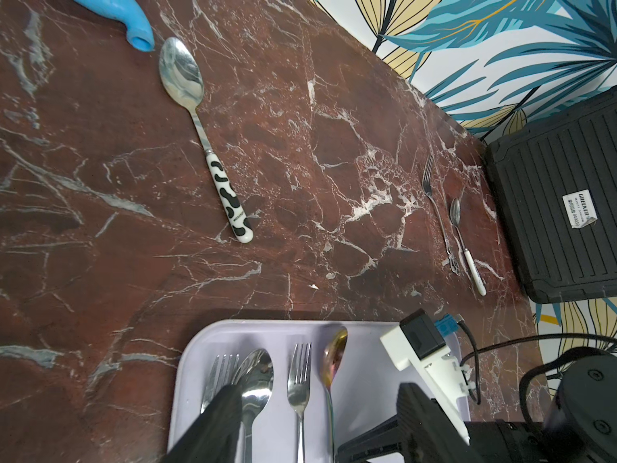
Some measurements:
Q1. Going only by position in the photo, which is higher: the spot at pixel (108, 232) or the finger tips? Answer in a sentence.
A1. The spot at pixel (108, 232) is higher in the photo.

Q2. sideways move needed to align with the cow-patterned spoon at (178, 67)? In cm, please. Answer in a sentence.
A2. Compared with the fingertips, the cow-patterned spoon at (178, 67) sits off to the side by 12.4 cm to the left.

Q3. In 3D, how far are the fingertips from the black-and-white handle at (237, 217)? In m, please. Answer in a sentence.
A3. The straight-line distance between the gripper tips and the black-and-white handle at (237, 217) is 0.180 m.

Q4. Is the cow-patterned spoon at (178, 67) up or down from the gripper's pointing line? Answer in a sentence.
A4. In the gripper's own frame, pointing straight at the cow-patterned spoon at (178, 67) requires the gripper to move up.

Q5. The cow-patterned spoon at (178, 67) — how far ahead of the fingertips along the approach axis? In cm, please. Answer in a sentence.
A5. To be level with the cow-patterned spoon at (178, 67), the gripper must still advance 21.7 cm.

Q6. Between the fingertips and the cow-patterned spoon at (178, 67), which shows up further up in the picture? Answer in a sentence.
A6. The cow-patterned spoon at (178, 67) is further up in the picture.

